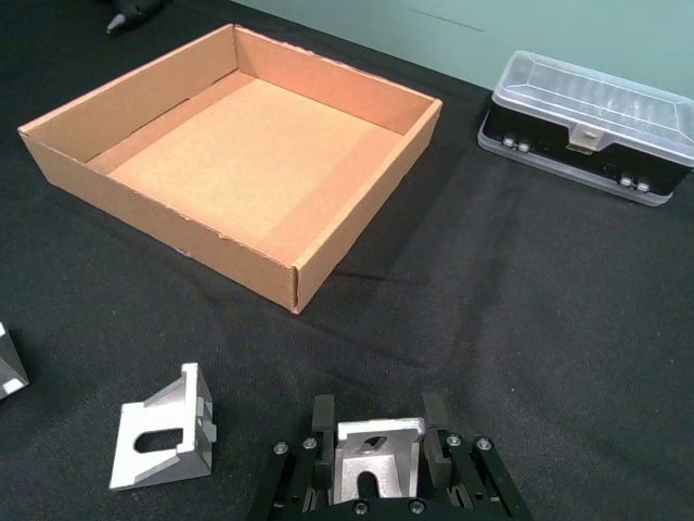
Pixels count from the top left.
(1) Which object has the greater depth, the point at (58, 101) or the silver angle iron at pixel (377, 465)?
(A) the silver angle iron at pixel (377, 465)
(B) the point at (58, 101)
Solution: (B)
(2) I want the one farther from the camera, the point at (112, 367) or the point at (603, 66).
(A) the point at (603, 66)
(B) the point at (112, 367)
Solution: (A)
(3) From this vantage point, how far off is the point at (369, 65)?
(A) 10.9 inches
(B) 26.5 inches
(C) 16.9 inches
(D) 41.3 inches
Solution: (C)
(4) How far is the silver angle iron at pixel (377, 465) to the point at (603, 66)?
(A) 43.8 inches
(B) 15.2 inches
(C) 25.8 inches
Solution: (C)
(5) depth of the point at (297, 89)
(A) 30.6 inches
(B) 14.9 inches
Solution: (B)
